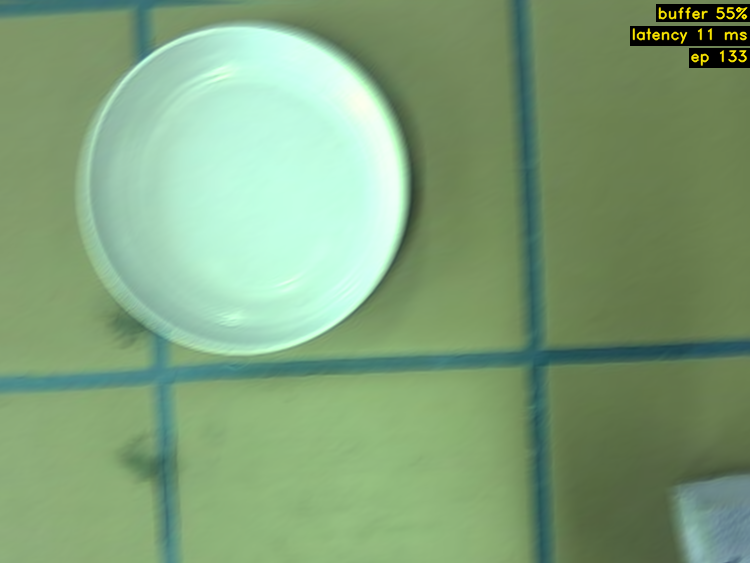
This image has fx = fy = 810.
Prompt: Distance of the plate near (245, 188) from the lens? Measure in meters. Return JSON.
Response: {"value_m": 0.514}

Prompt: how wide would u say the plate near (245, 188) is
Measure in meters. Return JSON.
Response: {"value_m": 0.201}

